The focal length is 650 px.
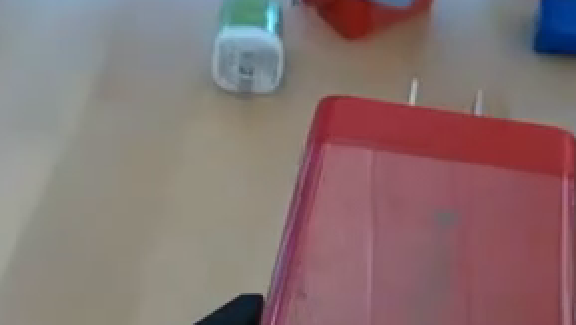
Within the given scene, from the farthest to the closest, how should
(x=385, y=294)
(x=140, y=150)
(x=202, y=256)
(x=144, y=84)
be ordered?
1. (x=144, y=84)
2. (x=140, y=150)
3. (x=202, y=256)
4. (x=385, y=294)

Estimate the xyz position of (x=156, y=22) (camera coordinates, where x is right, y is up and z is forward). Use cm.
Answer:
(-6.5, 6.9, 33.6)

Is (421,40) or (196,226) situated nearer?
(196,226)

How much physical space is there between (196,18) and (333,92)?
0.089m

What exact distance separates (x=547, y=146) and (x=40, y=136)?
0.227 m

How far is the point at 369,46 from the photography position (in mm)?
323

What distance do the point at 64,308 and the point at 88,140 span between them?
0.081 m

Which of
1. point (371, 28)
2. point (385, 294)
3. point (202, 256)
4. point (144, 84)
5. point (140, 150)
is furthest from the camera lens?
point (371, 28)

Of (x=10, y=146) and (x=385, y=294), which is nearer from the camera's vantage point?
(x=385, y=294)

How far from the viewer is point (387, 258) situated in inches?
3.58

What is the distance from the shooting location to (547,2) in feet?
1.059

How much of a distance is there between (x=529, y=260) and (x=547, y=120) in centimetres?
21.4

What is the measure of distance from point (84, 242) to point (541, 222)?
18.3cm

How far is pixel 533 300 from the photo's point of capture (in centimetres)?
8.6

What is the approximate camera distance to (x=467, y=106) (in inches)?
11.47

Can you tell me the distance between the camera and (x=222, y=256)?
23.2 centimetres

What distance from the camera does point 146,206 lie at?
0.250 m

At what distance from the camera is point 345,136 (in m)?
0.104

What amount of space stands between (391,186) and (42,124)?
220 millimetres

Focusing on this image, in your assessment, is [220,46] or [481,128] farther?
[220,46]

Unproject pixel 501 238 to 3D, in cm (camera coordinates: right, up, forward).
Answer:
(3.1, -1.1, 9.1)

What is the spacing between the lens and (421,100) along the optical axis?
0.293 meters

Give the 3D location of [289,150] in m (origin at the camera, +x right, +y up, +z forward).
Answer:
(0.001, 0.005, 0.271)
